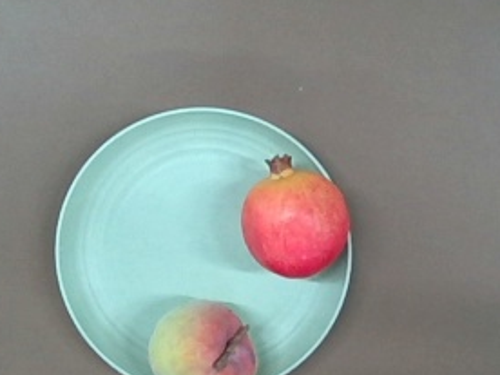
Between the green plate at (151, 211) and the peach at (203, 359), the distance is 12.7 cm.
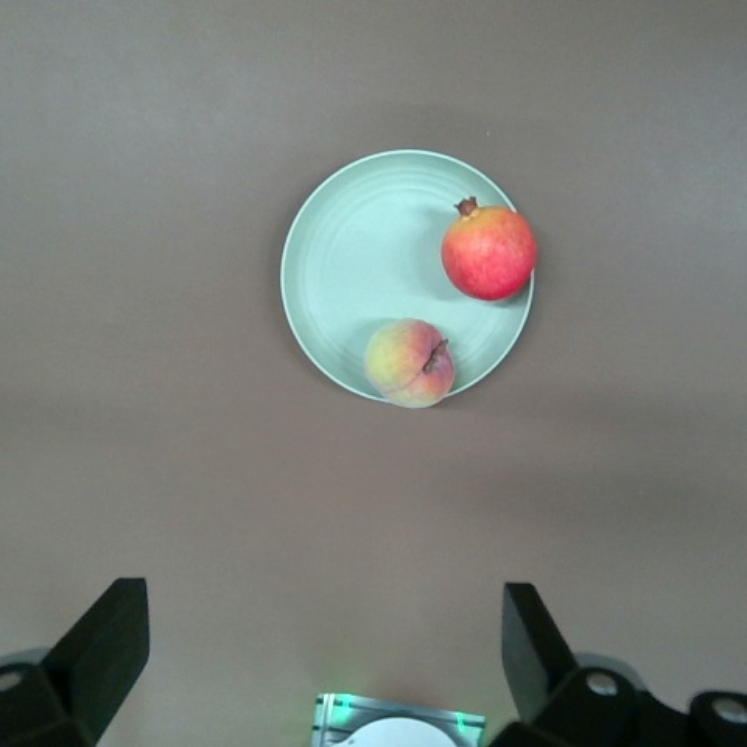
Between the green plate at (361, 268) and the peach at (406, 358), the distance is 10.7 cm.
